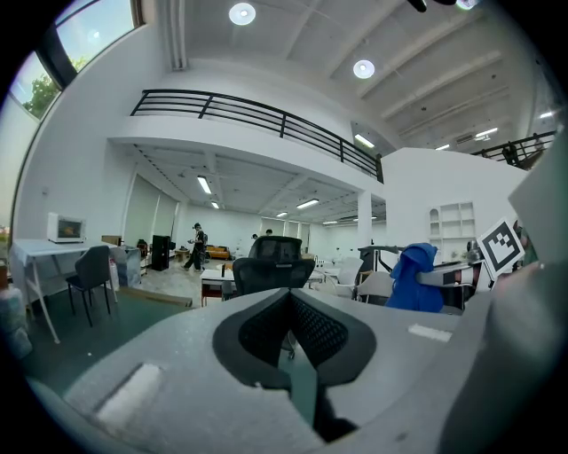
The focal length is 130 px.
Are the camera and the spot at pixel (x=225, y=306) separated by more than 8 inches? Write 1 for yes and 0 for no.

0

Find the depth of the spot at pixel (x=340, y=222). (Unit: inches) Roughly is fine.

The depth is 221 inches.

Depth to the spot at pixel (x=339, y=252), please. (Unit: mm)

5776 millimetres from the camera.

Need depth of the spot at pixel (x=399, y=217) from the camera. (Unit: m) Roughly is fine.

Close to 2.79 metres.

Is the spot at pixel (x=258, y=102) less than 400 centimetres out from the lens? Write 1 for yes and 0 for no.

1

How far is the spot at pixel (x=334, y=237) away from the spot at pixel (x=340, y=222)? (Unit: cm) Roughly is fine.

Approximately 80 centimetres.

